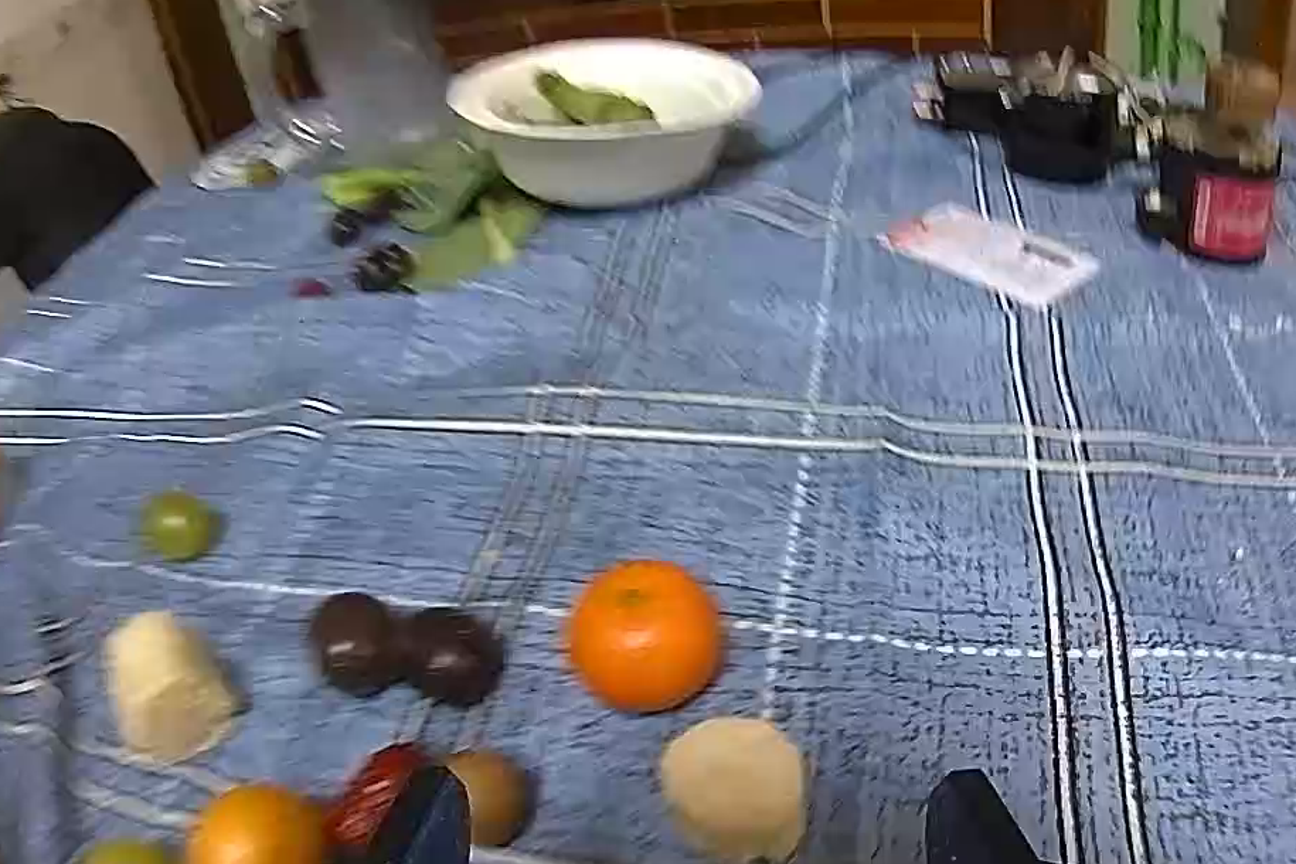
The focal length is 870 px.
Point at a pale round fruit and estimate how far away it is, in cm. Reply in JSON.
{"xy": [737, 788], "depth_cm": 17.0}
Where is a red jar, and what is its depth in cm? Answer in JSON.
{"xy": [1218, 200], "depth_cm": 30.0}
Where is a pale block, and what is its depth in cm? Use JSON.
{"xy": [170, 689], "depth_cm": 18.8}
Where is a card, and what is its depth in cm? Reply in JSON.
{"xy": [992, 254], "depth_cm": 33.6}
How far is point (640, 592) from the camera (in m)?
0.193
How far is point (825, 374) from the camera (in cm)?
28.6
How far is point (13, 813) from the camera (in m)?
0.196
